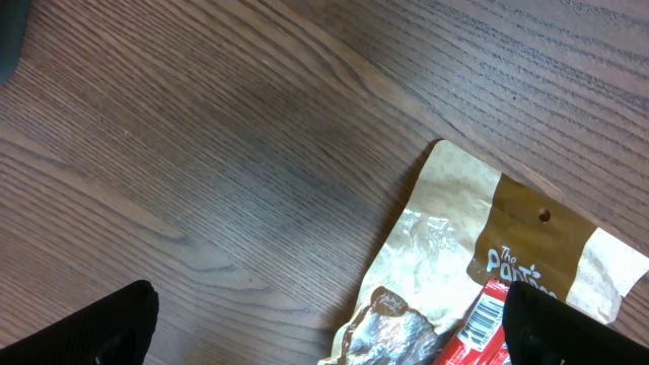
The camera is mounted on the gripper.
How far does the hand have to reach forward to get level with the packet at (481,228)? Something like 86 mm.
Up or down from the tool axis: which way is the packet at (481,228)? It's down.
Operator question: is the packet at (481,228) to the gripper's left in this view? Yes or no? No.
